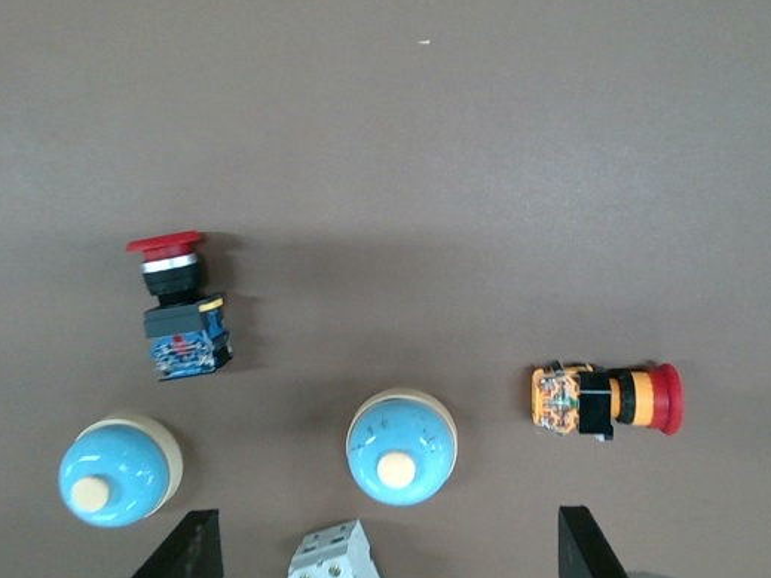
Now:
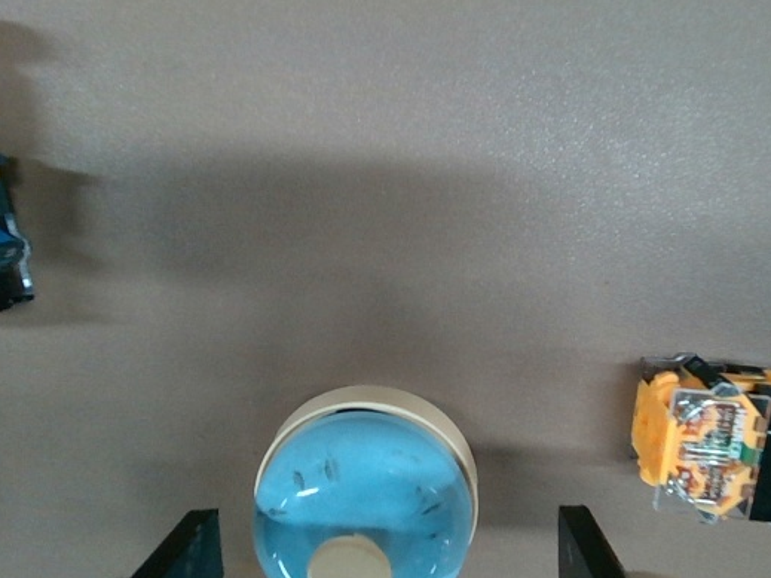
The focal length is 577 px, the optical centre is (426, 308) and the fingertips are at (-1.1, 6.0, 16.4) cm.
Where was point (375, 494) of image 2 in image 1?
[406, 434]
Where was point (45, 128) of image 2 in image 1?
[238, 275]
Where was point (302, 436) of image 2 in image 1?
[370, 411]
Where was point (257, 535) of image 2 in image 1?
[351, 458]
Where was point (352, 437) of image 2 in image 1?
[394, 410]
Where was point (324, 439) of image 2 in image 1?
[380, 411]
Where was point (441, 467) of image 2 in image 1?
[435, 421]
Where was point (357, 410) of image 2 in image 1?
[395, 399]
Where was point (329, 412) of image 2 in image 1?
[381, 400]
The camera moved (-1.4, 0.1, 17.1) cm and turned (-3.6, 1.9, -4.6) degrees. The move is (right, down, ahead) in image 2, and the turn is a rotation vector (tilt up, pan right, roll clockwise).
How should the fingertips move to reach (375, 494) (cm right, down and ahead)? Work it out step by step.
Match in image 1: (406, 434)
Lens distortion: small
Corrected for the turn = (406, 434) rotated by (3.6, -1.9, 4.6) degrees = (379, 394)
Disparity in y = 394 - 494 = -100 px
Pixels from centre = 394 - 308 = 86 px
Depth = (focal length × move down - pixels from centre × move ahead) / disparity = (577 × 0.1 - 86 × 17.1) / (-100) = (57.7 - 1470.6) / (-100) = -1412.9 / (-100) = 14.1 cm
Right of the camera = (x - centre x) × depth / focal length = (375 - 426) × 14.1 / 577 = -1.2 cm
Down from the camera = (y - centre y) × depth / focal length = (494 - 308) × 14.1 / 577 = 4.5 cm
Offset = (right, down, depth) - fingertips = (-1.2, 4.5, 14.1) - (-1.1, 6.0, 16.4) = (-0.1, -1.5, -2.3) cm
Between the fingers? maybe
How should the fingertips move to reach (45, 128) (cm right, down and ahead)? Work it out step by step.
Match in image 1: (238, 275)
Lens distortion: small
Corrected for the turn = (238, 275) rotated by (3.6, -1.9, 4.6) degrees = (220, 222)
Disparity in x = 220 - 45 = 175 px
Pixels from centre = 220 - 426 = -206 px
Depth = (focal length × move right - pixels from centre × move ahead) / disparity = (577 × (-1.4) - (-206) × 17.1) / 175 = (-807.8 - (-3522.6)) / 175 = 2714.8 / 175 = 15.5 cm
Right of the camera ≈ -10.4 cm
Down from the camera ≈ -4.9 cm
Offset = (right, down, depth) - fingertips = (-10.4, -4.9, 15.5) - (-1.1, 6.0, 16.4) = (-9.3, -10.9, -0.9) cm
Between the fingers? no
